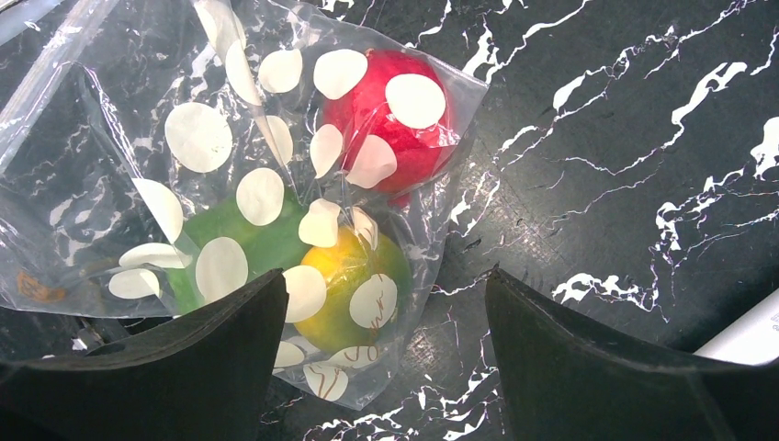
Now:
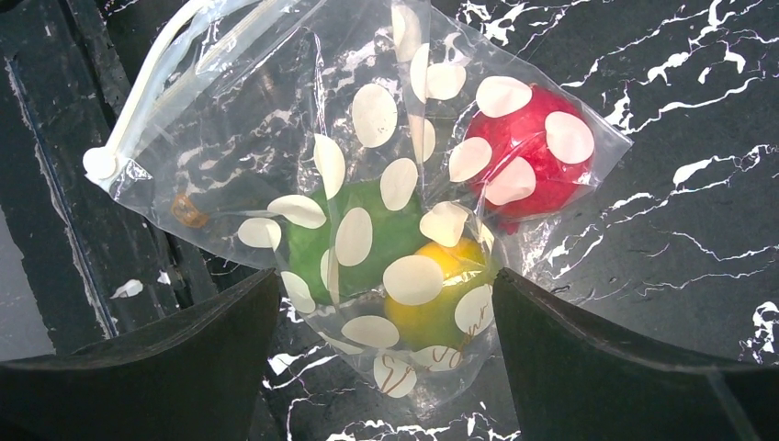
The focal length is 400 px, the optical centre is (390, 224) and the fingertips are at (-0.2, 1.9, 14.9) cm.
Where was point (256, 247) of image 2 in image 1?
[139, 297]
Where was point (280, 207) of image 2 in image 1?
[133, 259]
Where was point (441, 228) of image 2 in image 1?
[319, 228]
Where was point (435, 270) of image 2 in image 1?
[317, 277]
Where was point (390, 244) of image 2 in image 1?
[274, 257]
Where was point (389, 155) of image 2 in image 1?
[237, 171]
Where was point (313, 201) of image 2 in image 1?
[166, 245]
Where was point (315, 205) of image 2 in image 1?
[170, 248]
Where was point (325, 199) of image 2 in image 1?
[170, 243]
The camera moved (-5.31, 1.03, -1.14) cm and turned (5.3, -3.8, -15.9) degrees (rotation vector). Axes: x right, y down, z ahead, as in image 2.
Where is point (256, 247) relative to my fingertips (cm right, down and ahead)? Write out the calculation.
Match in image 1: (139, 297)
Lens distortion: small
With the camera's turn undone = (139, 297) rotated by (-5.3, 3.8, 15.9) degrees = (156, 265)
Parallax in x = 156 - 256 = -100 px
Pixels from centre = 156 - 390 = -234 px
Depth = (focal length * move right - pixels from centre * move ahead) / parallax = (400 * (-5.31) - (-234) * (-1.14)) / (-100) = (-2124 - 266.76) / (-100) = -2390.76 / (-100) = 23.9 cm
Right of the camera = (x - centre x) * depth / focal length = (256 - 390) * 23.9 / 400 = -8.0 cm
Down from the camera = (y - centre y) * depth / focal length = (247 - 224) * 23.9 / 400 = 1.4 cm
From the fingertips = (right, down, depth) - fingertips = (-8.0, 1.4, 23.9) - (-0.2, 1.9, 14.9) = (-7.8, -0.5, 9.0) cm
Would the fingertips close on that exact spot? no
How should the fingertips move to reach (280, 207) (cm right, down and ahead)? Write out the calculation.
Match in image 1: (133, 259)
Lens distortion: small
With the camera's turn undone = (133, 259) rotated by (-5.3, 3.8, 15.9) degrees = (163, 228)
Parallax in x = 163 - 280 = -117 px
Pixels from centre = 163 - 390 = -227 px
Depth = (focal length * move right - pixels from centre * move ahead) / parallax = (400 * (-5.31) - (-227) * (-1.14)) / (-117) = (-2124 - 258.78) / (-117) = -2382.78 / (-117) = 20.4 cm
Right of the camera = (x - centre x) * depth / focal length = (280 - 390) * 20.4 / 400 = -5.6 cm
Down from the camera = (y - centre y) * depth / focal length = (207 - 224) * 20.4 / 400 = -0.9 cm
From the fingertips = (right, down, depth) - fingertips = (-5.6, -0.9, 20.4) - (-0.2, 1.9, 14.9) = (-5.4, -2.8, 5.5) cm
Would the fingertips close on that exact spot? no
